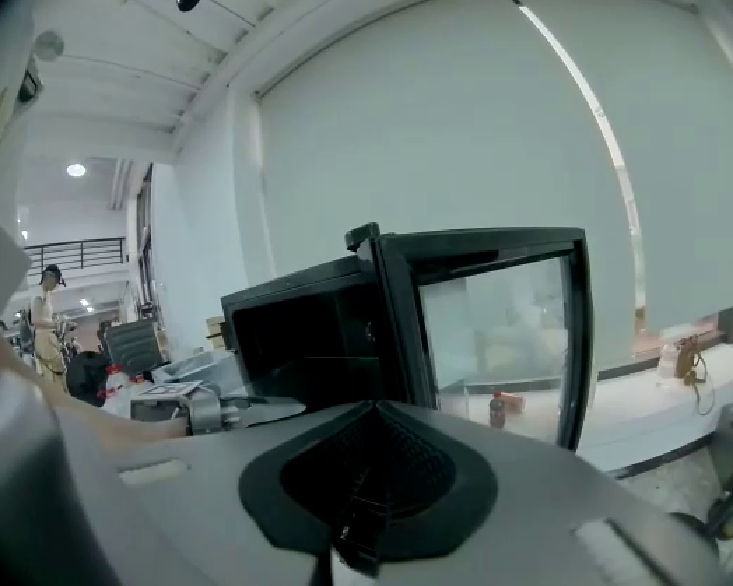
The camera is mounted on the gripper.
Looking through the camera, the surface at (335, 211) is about 960 mm away.
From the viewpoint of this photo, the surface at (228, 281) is 1162 mm away.
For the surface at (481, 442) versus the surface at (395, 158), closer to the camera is the surface at (481, 442).
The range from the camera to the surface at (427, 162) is 735 mm.
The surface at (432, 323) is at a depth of 174 mm.
